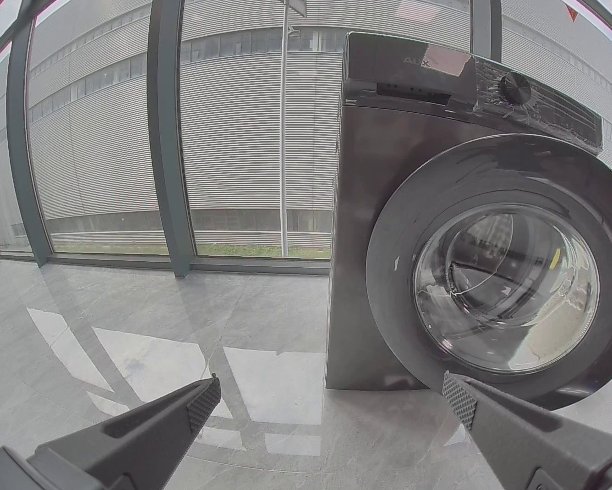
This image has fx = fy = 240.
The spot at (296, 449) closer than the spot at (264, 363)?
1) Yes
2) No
1
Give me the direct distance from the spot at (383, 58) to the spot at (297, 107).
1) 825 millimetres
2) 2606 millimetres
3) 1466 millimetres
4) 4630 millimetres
1
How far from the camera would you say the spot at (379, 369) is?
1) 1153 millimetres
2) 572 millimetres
2
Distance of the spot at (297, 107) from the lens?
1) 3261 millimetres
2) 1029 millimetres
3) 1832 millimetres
2
